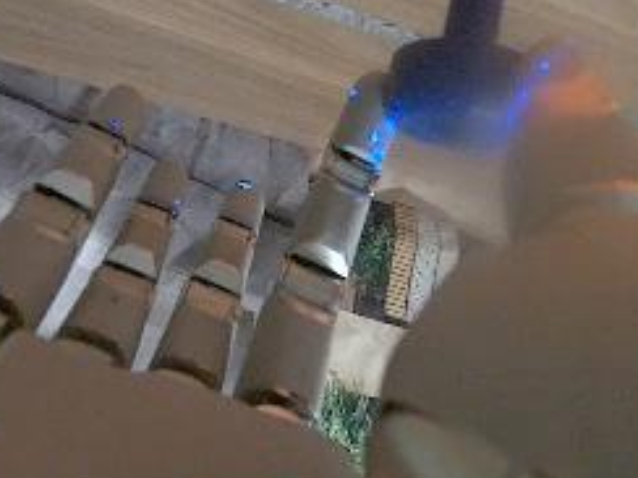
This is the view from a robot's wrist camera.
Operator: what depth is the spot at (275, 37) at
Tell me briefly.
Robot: Approximately 0.383 m.
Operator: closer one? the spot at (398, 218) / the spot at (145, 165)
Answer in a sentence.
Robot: The nearer one is the spot at (145, 165).
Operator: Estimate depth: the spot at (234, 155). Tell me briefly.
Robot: Looks like 0.589 m.
